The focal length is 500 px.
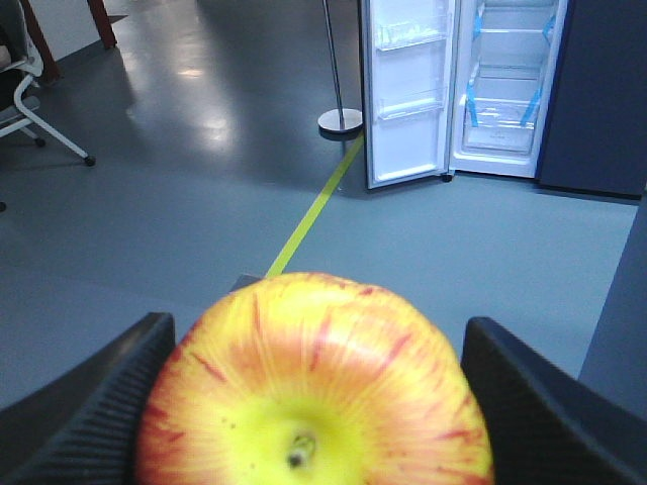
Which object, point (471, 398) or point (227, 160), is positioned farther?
point (227, 160)

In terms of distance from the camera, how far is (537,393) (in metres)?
0.08

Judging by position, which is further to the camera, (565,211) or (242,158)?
(242,158)

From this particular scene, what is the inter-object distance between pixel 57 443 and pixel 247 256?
6.458 ft

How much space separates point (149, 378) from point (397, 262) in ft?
5.97

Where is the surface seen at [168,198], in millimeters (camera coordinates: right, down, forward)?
(-745, -136, 2416)

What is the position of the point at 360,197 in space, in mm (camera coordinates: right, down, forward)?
(170, -132, 2252)

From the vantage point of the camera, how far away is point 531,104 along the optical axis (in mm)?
2042

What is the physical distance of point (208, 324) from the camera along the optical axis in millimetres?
100

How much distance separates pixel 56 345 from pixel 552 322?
5.435 ft

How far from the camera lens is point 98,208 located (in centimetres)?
240.2

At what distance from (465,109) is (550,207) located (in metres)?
0.54

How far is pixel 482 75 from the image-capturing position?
2378mm

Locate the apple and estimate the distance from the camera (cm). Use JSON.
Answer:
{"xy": [313, 389], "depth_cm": 9.1}

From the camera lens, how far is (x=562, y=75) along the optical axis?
1.83 meters

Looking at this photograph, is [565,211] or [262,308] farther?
[565,211]

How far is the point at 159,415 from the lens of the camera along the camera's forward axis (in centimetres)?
9.2

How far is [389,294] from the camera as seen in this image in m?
0.11
